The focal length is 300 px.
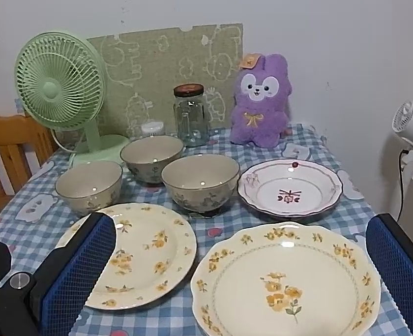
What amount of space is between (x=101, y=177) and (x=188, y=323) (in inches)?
12.83

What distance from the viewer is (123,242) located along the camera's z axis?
445mm

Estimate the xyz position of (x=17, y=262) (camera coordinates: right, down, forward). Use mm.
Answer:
(-311, 162, 410)

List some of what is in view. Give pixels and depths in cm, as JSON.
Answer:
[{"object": "round plate", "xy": [140, 254], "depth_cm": 42.3}, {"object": "scalloped plate", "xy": [286, 287], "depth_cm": 34.3}]

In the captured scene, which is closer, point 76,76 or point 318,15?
point 76,76

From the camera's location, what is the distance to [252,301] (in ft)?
1.088

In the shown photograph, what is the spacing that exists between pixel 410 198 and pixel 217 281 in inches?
37.64

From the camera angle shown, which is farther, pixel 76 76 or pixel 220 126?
pixel 220 126

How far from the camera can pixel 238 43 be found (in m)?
0.703

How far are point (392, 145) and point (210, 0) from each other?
69.9cm

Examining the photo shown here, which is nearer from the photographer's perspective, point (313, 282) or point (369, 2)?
point (313, 282)

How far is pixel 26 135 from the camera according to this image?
2.586 feet

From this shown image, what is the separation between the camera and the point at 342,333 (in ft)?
0.852

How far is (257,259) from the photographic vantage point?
0.382 metres

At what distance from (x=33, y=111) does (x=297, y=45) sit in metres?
0.650

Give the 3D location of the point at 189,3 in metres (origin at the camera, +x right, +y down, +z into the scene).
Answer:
(-0.049, -0.393, 0.656)

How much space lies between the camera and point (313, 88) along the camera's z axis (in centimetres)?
75.3

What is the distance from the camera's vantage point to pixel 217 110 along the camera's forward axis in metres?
0.789
